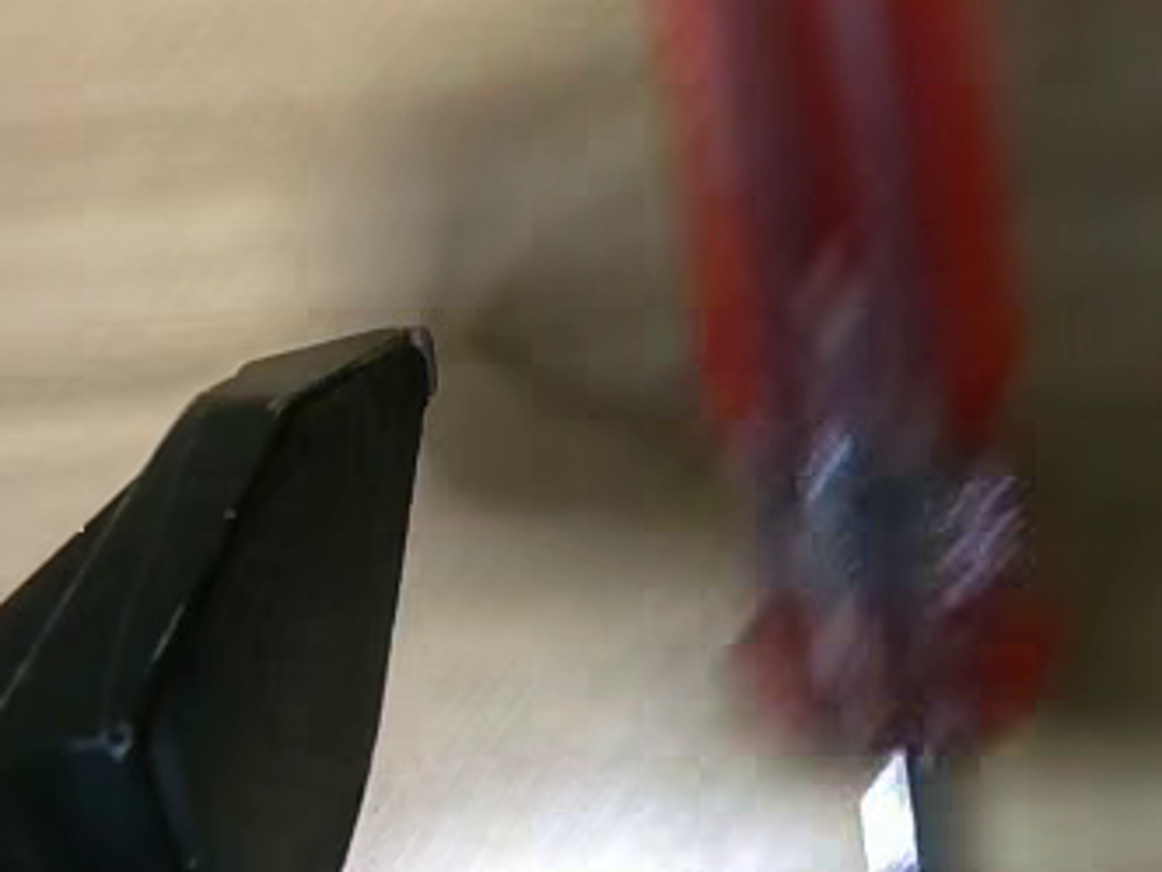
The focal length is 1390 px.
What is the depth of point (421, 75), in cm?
11.3
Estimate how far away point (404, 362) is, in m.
0.096
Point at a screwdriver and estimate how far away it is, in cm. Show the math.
Location: (827, 113)
Opposite edges: (694, 284), (1007, 247)
Size in the image = sqrt((1007 - 694)^2 + (284 - 247)^2) = 315 px
True size ≈ 2.2 cm
Distance = focal length * true size / size in the image = 1390 * 2.2 / 315 = 9.7 cm
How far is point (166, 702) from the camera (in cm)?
6.2
